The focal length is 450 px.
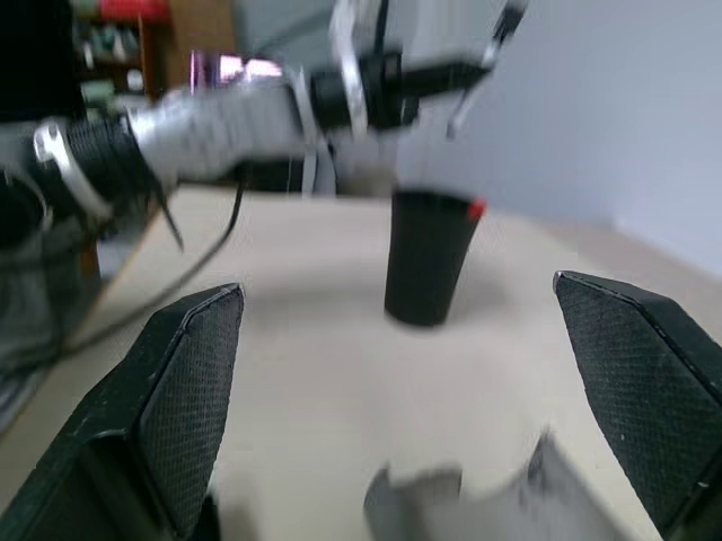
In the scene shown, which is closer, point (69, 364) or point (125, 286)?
point (69, 364)

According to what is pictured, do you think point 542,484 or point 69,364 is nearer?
point 542,484

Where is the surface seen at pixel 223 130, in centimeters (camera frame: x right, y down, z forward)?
(-8.9, -9.4, 30.0)

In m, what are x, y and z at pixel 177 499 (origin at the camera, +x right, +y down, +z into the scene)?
(-0.026, 0.034, 0.065)

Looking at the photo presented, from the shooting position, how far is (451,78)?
0.313 metres

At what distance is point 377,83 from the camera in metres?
0.304

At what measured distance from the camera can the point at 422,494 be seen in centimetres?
23.1

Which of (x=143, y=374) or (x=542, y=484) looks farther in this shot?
(x=542, y=484)

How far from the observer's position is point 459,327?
0.419 meters

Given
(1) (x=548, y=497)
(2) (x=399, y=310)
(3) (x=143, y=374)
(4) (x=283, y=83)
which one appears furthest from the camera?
(2) (x=399, y=310)

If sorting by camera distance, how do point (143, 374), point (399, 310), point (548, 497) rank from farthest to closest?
point (399, 310)
point (548, 497)
point (143, 374)

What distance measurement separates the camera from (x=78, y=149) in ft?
0.912

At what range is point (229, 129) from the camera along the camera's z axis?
0.300 metres

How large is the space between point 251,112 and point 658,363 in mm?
286

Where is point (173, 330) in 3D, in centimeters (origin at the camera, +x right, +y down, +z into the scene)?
(-2.9, 1.0, 6.9)

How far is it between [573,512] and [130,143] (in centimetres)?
33.3

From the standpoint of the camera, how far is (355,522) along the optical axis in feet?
0.752

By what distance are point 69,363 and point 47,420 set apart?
0.169 ft

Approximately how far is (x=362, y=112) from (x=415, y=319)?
18.6 centimetres

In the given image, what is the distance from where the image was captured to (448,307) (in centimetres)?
40.8

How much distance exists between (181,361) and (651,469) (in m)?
0.075

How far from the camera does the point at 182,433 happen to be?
0.067 metres

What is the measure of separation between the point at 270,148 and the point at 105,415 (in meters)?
0.281
